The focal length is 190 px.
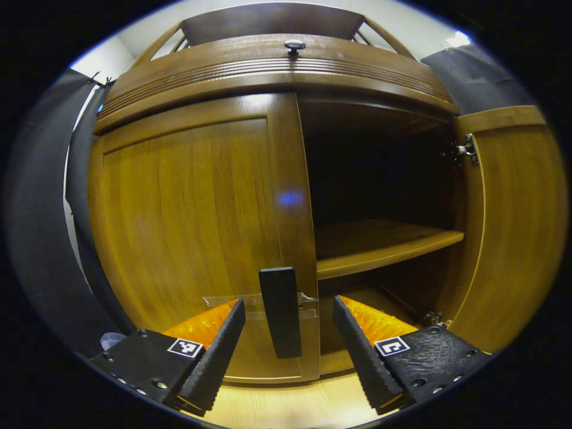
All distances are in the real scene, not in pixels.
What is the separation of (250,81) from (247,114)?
0.05m

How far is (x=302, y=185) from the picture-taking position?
0.17m

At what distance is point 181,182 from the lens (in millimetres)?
160

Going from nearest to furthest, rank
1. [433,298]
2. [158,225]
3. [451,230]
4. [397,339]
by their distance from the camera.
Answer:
[397,339] < [158,225] < [451,230] < [433,298]

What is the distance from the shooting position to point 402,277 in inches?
15.84

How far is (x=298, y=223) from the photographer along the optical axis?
177 millimetres

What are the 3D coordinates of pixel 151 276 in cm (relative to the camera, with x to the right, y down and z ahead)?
(-14.9, 7.6, 16.2)

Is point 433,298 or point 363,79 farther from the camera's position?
point 433,298

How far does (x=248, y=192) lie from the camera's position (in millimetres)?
169

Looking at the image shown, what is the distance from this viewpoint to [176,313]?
169mm

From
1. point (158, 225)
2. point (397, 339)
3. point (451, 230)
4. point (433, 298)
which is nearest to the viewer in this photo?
point (397, 339)

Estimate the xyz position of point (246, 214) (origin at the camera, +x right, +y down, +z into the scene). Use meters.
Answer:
(-0.036, 0.000, 0.171)

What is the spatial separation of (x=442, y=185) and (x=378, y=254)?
0.690 ft

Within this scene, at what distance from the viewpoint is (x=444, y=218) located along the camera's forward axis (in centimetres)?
24.5

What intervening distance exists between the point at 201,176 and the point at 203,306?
15.4cm

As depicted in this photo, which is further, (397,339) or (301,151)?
(301,151)

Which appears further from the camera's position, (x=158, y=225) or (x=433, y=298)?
(x=433, y=298)

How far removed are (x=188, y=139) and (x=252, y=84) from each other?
0.09 metres

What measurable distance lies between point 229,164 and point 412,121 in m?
0.27

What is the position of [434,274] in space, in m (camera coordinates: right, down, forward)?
(0.299, 0.138, 0.283)

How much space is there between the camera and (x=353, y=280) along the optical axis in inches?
21.71

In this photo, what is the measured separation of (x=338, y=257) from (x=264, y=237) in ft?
0.30

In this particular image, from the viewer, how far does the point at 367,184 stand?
0.46 m
